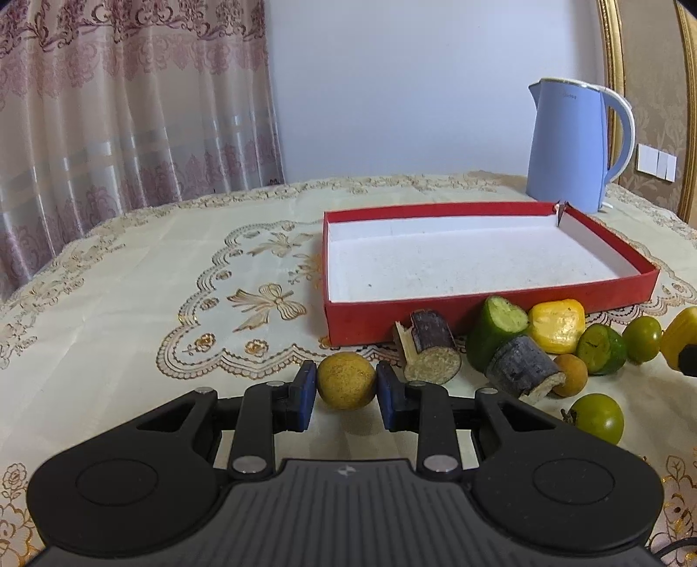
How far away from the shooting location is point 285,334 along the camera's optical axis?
0.230 meters

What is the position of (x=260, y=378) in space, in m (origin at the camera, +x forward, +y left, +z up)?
(0.195, 0.054, -0.056)

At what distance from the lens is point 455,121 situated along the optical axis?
3.397ft

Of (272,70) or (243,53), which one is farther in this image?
(272,70)

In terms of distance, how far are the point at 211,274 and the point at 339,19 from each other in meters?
1.175

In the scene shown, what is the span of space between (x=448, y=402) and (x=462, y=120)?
3.970 feet

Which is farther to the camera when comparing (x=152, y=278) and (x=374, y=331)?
(x=152, y=278)

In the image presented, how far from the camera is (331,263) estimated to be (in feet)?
1.036

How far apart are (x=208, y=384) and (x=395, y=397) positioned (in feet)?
0.461

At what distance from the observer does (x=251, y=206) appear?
505 millimetres

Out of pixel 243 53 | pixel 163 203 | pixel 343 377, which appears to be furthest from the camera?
pixel 243 53

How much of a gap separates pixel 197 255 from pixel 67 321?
179 mm

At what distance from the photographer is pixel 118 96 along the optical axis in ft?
2.038

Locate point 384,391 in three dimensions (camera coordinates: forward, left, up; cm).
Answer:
(11.4, -1.4, -3.7)

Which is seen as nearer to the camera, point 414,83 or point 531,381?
point 531,381

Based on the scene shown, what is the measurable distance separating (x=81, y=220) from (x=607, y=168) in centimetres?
119.6

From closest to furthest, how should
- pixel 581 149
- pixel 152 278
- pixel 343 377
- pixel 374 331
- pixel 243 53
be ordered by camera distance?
pixel 343 377 < pixel 374 331 < pixel 152 278 < pixel 581 149 < pixel 243 53

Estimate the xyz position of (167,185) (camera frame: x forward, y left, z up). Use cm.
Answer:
(84.4, 54.0, 31.7)

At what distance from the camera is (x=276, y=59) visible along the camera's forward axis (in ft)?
3.463

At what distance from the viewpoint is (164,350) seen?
0.220m

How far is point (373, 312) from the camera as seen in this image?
0.650 ft

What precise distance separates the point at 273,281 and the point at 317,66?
3.732 ft

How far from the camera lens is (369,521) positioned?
46 millimetres
